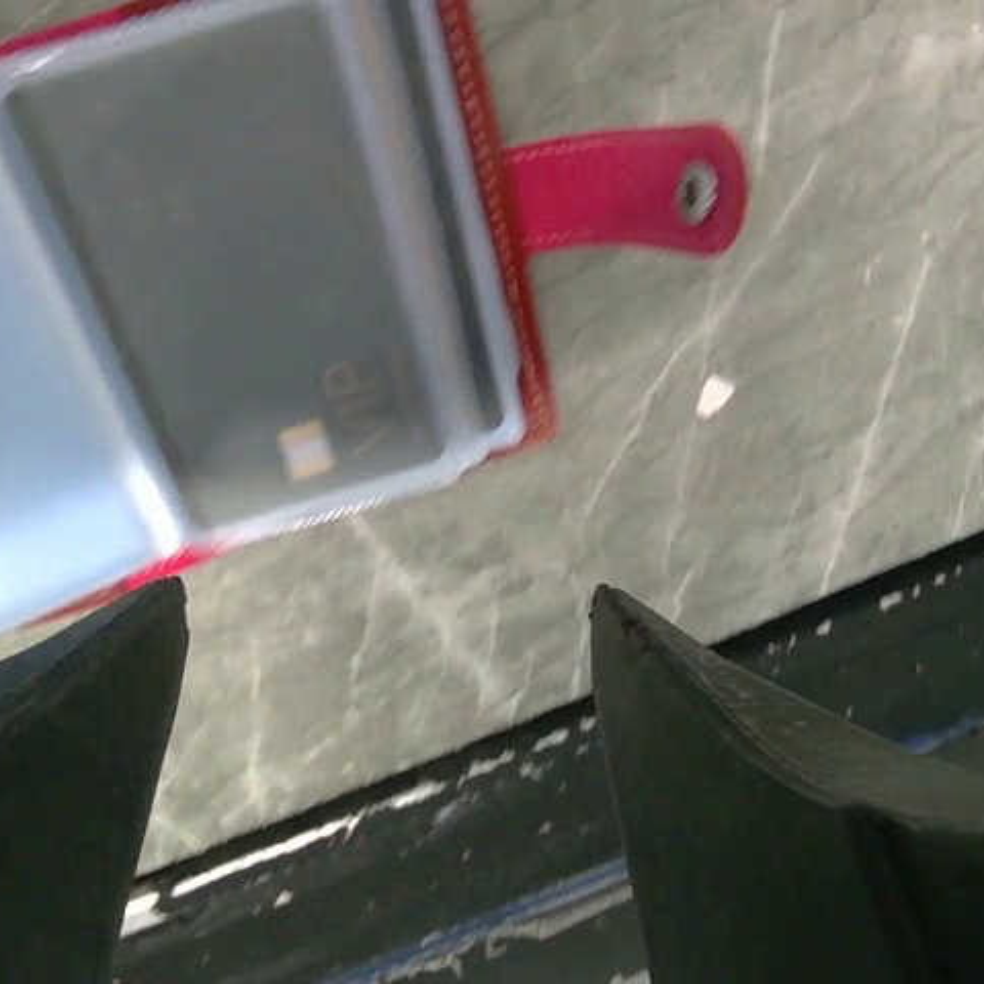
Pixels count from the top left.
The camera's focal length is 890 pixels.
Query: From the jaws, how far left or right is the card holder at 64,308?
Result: Should be 5.8 cm to the left.
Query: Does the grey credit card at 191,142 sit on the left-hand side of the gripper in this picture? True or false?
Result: True.
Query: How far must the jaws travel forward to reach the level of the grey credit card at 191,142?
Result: It's 5.8 cm.
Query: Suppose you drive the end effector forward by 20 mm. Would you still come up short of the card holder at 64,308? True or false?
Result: True.
